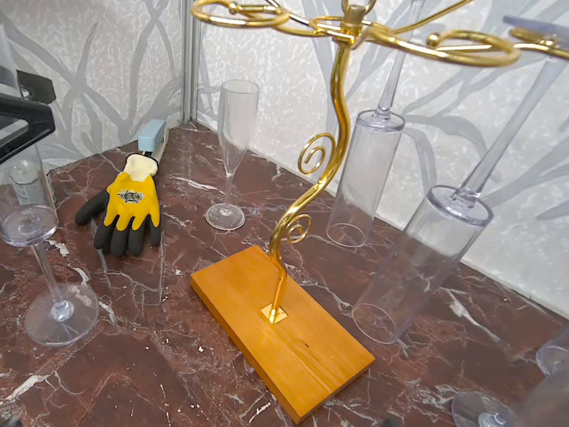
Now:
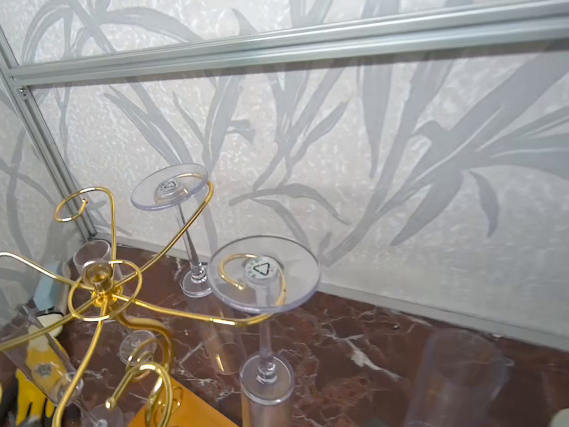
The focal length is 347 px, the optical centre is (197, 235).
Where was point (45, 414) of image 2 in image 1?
[131, 228]
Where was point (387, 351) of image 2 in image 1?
[490, 315]
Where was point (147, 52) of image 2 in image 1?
out of view
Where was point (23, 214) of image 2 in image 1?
[146, 62]
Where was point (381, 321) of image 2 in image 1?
[489, 289]
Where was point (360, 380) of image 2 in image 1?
[455, 326]
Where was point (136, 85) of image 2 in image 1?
out of view
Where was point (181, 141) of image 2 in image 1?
hidden
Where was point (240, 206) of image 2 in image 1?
hidden
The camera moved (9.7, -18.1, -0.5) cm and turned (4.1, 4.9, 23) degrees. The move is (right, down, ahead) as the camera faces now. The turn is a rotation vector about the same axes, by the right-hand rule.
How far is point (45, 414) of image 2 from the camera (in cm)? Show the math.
Match in image 1: (131, 228)
Lens distortion: small, but non-square pixels can throw off triangulation
Depth ≈ 53.3 cm
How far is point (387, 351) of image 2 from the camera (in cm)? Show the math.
Match in image 1: (490, 315)
Lens distortion: small, but non-square pixels can throw off triangulation
Depth ≈ 51.1 cm
